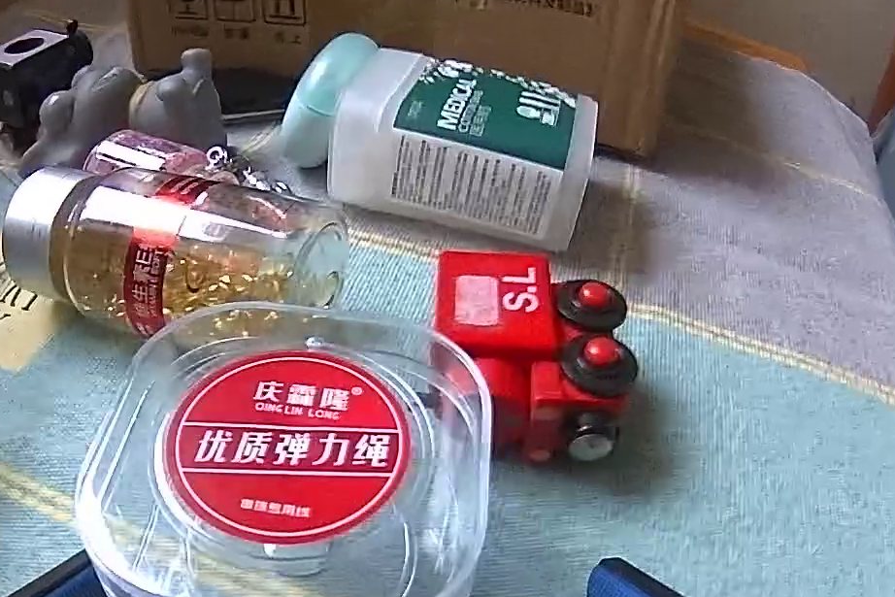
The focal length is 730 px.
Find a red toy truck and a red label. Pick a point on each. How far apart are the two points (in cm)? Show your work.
Red toy truck: pixel (561, 379), depth ≈ 16.4 cm
Red label: pixel (281, 448), depth ≈ 12.9 cm
Gap in the image plane ≈ 6.3 cm
Depth gap = 16.4 - 12.9 = 3.5 cm
Straight-line distance = √(gap in the image plane² + depth gap²) = √(6.3² + 3.5²) = 7.2 cm
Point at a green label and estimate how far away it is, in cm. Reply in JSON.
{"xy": [513, 116], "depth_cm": 21.6}
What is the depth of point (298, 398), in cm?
13.7
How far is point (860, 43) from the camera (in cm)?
87.3
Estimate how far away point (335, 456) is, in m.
0.128
